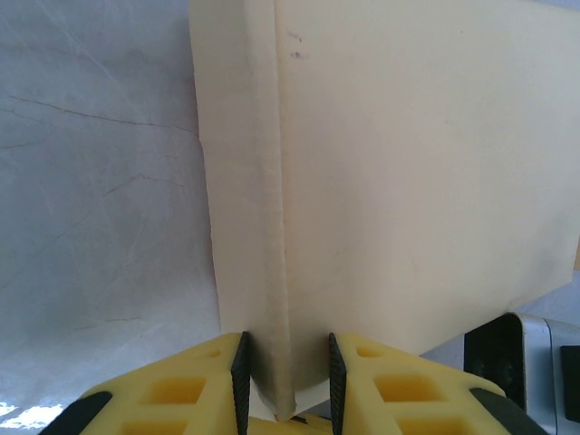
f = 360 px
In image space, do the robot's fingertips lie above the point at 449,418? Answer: yes
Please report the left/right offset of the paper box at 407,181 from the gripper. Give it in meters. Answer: 0.032 m right
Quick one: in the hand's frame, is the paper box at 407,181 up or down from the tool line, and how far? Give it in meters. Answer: 0.040 m up
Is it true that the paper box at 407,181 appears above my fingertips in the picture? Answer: yes
